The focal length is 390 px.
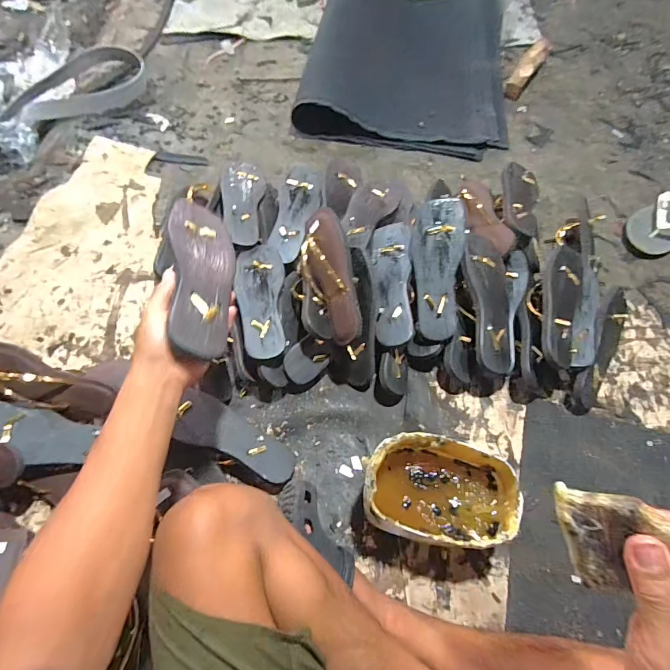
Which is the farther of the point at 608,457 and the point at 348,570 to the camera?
the point at 608,457

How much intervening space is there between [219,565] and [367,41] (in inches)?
50.93

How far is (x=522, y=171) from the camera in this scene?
0.81 m

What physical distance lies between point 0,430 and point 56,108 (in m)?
0.94

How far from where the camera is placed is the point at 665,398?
0.65 m

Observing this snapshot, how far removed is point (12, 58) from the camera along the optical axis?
1219 mm

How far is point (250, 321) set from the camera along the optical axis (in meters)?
0.65

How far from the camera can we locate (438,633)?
45.6 cm

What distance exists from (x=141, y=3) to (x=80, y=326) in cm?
123.6

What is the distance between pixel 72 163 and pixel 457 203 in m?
0.92

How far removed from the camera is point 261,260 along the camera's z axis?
717 mm

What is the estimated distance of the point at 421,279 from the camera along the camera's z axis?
0.66 metres

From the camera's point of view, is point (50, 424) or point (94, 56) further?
point (94, 56)

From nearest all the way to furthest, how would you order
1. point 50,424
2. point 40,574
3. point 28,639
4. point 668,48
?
1. point 28,639
2. point 40,574
3. point 50,424
4. point 668,48

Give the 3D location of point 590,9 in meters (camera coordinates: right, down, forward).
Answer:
(0.828, -1.053, 1.301)

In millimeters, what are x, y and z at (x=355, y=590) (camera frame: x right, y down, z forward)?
(27, 329, 494)

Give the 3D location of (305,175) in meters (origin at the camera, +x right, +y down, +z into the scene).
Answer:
(-0.064, -0.336, 0.830)

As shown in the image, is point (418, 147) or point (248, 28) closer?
point (418, 147)

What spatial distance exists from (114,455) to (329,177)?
0.64 m

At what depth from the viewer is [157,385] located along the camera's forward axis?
1.242 feet

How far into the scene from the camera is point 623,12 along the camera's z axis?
128.6 centimetres

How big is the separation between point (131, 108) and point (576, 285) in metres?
1.15

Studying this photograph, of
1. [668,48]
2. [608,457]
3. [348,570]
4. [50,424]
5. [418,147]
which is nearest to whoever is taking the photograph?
[348,570]
